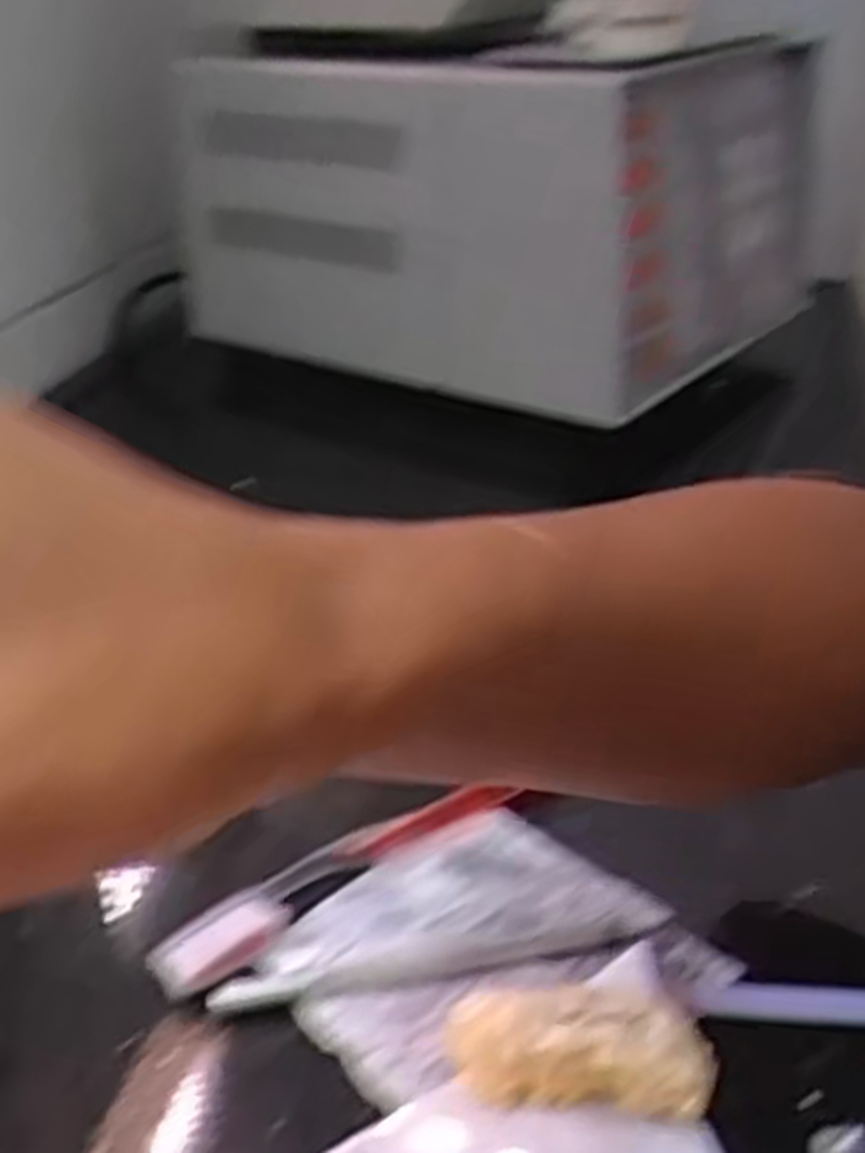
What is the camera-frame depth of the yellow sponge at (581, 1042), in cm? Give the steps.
Edges: (444, 1036), (716, 1058)
Actual size across the line of sight ~ 7.0 cm
Apparent size = sqrt((716 - 444)**2 + (1058 - 1036)**2) = 273 px
Focal length ~ 1170 px
Distance from the camera = focal length * actual size / apparent size = 1170 * 7.0 / 273 = 30.0 cm
